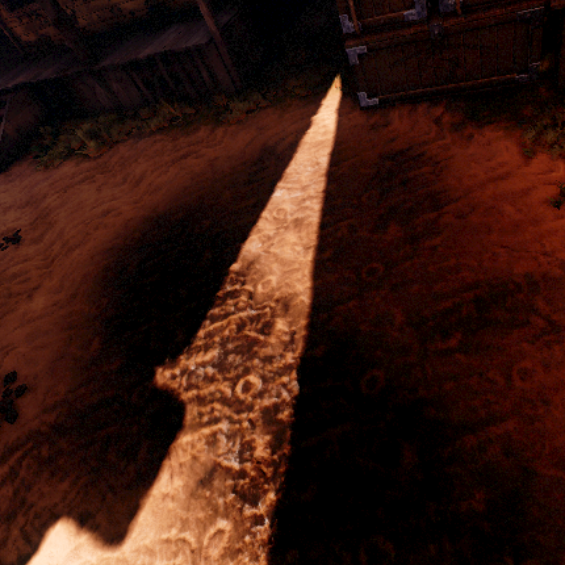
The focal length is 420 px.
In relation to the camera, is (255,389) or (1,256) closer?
(255,389)

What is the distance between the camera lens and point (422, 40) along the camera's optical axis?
4.31 metres

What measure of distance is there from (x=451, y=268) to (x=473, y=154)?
148 centimetres

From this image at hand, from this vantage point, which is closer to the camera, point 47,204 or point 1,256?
point 1,256

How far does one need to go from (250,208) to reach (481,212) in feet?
8.06

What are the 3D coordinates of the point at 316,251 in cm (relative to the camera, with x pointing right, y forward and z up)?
(33, 403, 32)

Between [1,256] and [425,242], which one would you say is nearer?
[425,242]

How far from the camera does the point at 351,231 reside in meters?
4.03

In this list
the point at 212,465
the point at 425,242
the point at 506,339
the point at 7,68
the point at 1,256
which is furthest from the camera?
the point at 7,68

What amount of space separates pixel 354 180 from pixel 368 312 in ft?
5.58

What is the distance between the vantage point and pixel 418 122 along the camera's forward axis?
15.3 feet

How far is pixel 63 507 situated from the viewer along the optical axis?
133 inches

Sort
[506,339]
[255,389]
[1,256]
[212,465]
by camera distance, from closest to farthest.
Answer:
[506,339]
[212,465]
[255,389]
[1,256]

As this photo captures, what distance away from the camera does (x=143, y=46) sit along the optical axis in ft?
23.3

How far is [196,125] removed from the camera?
6715 mm

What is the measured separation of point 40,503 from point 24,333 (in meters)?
2.06

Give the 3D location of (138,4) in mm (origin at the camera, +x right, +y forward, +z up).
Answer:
(-2948, 8138, 5745)

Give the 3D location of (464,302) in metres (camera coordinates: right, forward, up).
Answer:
(1.38, 3.16, -0.13)

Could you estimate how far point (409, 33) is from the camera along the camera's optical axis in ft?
14.1

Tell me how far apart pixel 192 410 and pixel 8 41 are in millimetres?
13287

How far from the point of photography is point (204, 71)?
662cm

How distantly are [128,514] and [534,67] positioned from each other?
5.55 meters

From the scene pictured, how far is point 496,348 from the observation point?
114 inches
